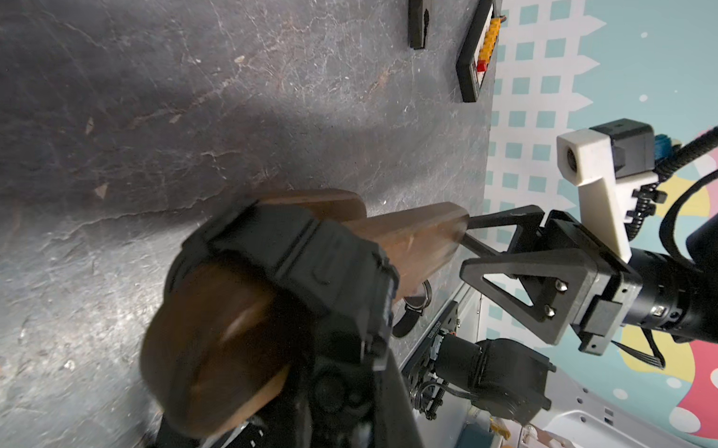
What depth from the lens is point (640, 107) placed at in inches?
21.52

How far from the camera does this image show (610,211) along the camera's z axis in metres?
0.230

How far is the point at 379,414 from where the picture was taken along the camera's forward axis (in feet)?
0.235

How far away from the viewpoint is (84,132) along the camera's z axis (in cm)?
11.3

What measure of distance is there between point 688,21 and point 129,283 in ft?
2.516

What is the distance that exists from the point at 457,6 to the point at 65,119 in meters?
0.436

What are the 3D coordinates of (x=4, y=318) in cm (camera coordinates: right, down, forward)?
(-12.5, 3.1, 10.7)

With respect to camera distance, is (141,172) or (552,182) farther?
(552,182)

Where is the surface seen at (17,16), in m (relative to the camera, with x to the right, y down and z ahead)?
(-0.112, -0.064, 0.092)

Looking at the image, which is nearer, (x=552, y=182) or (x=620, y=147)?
(x=620, y=147)

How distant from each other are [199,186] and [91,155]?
4.7 centimetres

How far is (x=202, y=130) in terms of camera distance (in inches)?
5.94

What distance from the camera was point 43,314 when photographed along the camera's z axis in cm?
11.6

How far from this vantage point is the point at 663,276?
9.86 inches

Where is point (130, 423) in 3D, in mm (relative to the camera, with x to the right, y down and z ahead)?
(-109, 88, 152)

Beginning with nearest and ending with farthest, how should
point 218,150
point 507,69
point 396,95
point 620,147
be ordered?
point 218,150 → point 620,147 → point 396,95 → point 507,69

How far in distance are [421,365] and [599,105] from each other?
523 mm

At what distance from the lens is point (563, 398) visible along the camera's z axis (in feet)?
1.419

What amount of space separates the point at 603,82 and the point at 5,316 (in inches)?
30.00

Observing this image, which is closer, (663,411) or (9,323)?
(9,323)

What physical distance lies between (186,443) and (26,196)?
0.115 meters

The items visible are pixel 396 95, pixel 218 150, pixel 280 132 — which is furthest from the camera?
pixel 396 95

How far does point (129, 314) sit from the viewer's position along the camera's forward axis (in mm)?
141
